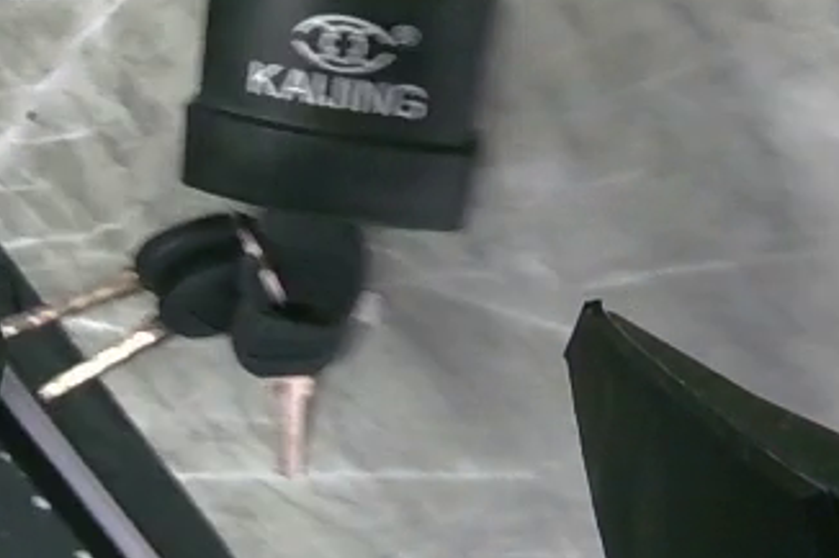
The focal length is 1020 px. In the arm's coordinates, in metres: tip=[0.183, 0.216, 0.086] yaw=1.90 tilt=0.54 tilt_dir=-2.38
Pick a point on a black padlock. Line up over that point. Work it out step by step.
Black padlock: pixel (335, 106)
Where the gripper would land: (349, 213)
Error right in the picture ≈ -0.004 m
Error up in the picture ≈ 0.020 m
Picture right, in the arm's axes = (cos(yaw), sin(yaw)) = (cos(1.90), sin(1.90)) = (-0.323, 0.946)
Picture up, in the arm's axes = (-sin(yaw), cos(yaw)) = (-0.946, -0.323)
Move = error right * picture right + error up * picture up = -0.004 * (-0.323, 0.946) + 0.020 * (-0.946, -0.323) = (-0.018, -0.010) m
Target = tip + move = (0.183, 0.216) + (-0.018, -0.010) = (0.165, 0.206) m
Distance to move = sqrt((-0.018)^2 + (-0.010)^2) = 0.021 m
Lined up already (within 0.02 m)? 0.021 >= 0.02, so no
